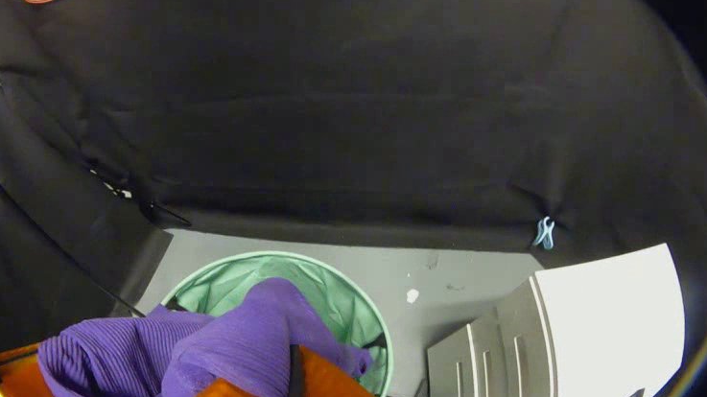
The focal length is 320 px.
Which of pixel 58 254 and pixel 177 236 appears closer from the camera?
pixel 58 254

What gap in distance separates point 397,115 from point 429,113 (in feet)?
0.261

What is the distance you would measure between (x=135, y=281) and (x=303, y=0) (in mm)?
1175

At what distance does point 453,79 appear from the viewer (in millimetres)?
626

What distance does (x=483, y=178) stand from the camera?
906mm

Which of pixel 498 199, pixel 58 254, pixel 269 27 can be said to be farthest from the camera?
pixel 498 199

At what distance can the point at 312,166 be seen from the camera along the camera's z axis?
2.636 ft

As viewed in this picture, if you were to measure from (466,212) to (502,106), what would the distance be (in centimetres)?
46.9

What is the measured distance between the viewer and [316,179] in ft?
2.779

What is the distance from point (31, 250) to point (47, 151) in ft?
1.139

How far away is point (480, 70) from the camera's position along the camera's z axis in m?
0.609

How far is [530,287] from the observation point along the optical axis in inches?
16.09

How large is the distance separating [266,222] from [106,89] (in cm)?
69.4

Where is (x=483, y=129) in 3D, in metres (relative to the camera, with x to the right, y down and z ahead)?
(0.352, -0.207, 0.750)

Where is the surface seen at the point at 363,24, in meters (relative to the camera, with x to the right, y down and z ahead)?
(0.042, -0.376, 0.503)

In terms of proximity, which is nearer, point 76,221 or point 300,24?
point 300,24

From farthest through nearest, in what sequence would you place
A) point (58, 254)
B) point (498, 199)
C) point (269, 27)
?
point (498, 199)
point (58, 254)
point (269, 27)

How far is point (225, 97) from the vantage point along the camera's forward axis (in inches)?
23.50

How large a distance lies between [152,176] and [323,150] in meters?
0.521

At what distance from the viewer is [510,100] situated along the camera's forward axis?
680 millimetres

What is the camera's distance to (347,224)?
1045 mm

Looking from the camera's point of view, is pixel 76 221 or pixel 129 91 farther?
pixel 76 221

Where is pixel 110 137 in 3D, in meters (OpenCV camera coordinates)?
(-0.633, -0.209, 0.621)
